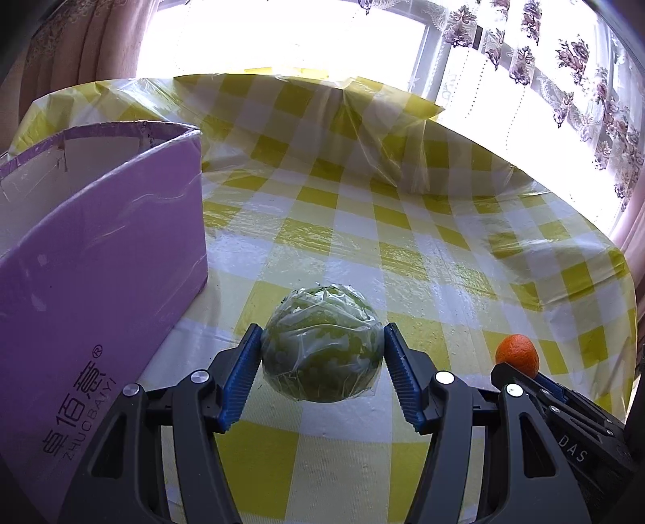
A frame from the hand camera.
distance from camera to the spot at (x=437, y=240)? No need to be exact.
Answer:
14 inches
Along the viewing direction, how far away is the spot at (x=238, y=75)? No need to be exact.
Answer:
13 inches
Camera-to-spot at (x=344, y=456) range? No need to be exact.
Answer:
4 inches
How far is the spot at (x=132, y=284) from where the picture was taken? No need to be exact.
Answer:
4 inches
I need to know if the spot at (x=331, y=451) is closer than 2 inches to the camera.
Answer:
no
